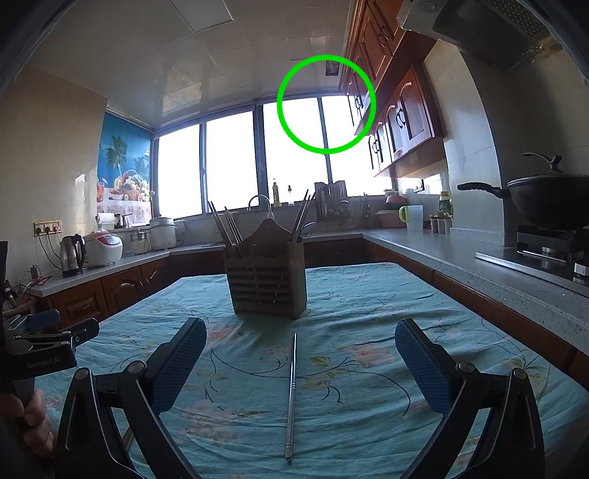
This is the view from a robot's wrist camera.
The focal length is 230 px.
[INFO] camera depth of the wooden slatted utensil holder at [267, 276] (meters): 0.4
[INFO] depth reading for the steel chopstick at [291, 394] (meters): 0.2
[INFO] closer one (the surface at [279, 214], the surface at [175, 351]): surface at [175, 351]
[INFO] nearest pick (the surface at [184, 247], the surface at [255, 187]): surface at [184, 247]
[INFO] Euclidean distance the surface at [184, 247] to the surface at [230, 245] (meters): 1.6
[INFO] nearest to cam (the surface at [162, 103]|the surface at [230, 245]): surface at [230, 245]
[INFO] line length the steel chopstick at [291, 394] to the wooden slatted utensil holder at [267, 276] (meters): 0.2
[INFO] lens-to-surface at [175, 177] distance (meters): 2.2
